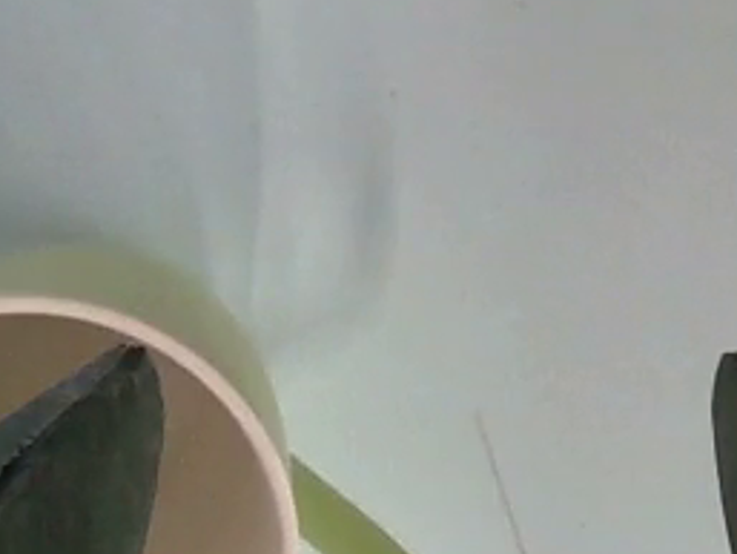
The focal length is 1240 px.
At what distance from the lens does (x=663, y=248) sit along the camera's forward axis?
0.30m

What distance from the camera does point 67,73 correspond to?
27.7 cm

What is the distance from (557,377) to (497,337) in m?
0.02

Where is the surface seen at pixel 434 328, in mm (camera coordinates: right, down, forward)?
(16, 12, 296)

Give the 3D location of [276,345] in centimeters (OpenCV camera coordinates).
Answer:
(-2.1, 1.6, 29.3)

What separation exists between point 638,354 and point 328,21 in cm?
11.0

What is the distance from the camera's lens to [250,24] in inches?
10.96

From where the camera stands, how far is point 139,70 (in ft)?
0.91

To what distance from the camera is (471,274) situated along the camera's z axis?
0.965 ft

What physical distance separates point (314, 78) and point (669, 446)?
4.98 inches

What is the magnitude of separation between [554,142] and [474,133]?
19 millimetres

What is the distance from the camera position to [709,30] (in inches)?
11.34

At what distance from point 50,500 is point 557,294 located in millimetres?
198

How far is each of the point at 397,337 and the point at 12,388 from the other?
97 mm

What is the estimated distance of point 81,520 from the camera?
123 millimetres

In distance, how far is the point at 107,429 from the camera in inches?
5.20

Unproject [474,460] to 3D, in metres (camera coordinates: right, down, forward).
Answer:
(0.026, 0.045, 0.303)

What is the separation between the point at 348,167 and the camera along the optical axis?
0.940ft
